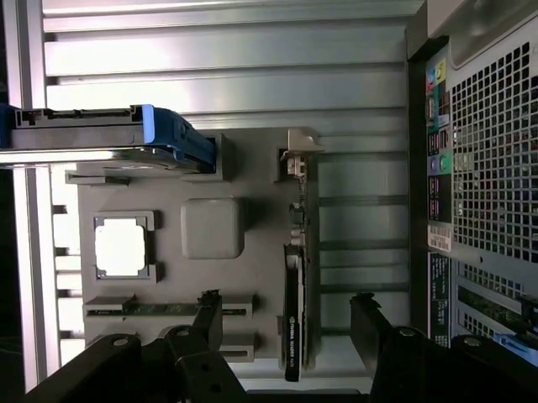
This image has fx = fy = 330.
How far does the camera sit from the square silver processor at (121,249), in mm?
The square silver processor at (121,249) appears at a camera distance of 285 millimeters.
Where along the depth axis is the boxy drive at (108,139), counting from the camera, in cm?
The range from the camera to the boxy drive at (108,139) is 14.7 centimeters.
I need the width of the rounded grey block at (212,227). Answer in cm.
The rounded grey block at (212,227) measures 3.0 centimeters across.
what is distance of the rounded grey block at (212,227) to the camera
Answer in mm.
The z-distance from the camera to the rounded grey block at (212,227) is 156 millimeters.
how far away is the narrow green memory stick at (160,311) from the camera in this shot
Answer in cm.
Relative to the camera, the narrow green memory stick at (160,311) sits at a depth of 28.3 centimeters.
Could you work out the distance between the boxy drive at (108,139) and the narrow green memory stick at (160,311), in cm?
The vector from the boxy drive at (108,139) to the narrow green memory stick at (160,311) has a length of 18.3 centimeters.
